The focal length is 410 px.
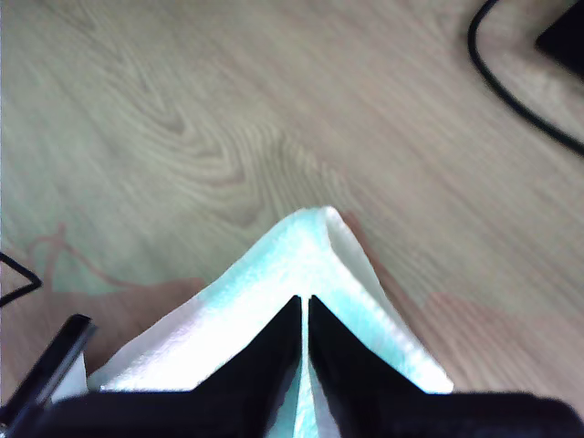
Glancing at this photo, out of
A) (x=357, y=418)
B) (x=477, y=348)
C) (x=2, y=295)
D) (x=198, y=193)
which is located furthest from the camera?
(x=2, y=295)

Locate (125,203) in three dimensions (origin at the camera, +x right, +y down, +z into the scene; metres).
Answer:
(-0.119, -0.013, 0.285)

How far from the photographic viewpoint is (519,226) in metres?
0.192

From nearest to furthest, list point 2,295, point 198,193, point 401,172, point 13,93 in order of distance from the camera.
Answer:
1. point 401,172
2. point 198,193
3. point 2,295
4. point 13,93

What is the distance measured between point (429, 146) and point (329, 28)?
10.3 cm

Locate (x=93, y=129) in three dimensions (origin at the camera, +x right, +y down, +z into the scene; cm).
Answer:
(-15.5, -7.0, 31.4)

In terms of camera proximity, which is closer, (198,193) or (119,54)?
(198,193)

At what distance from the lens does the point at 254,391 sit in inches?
2.94

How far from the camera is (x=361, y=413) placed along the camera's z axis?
0.209 feet

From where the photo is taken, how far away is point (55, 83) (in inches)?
13.54

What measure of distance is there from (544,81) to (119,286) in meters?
0.270

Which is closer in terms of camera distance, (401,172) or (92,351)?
(401,172)

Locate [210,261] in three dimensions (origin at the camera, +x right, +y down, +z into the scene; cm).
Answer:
(-5.3, 2.4, 24.9)

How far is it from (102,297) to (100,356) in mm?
37

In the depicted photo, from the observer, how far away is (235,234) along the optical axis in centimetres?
24.7

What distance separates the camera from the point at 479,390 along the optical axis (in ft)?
0.597

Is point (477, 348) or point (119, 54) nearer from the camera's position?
point (477, 348)

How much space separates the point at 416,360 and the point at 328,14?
20.9 cm

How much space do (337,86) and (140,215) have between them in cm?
15.3

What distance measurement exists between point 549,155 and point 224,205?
0.175 m

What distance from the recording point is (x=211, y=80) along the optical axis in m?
0.282

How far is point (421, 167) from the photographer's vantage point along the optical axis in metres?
0.215

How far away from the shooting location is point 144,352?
0.806 feet
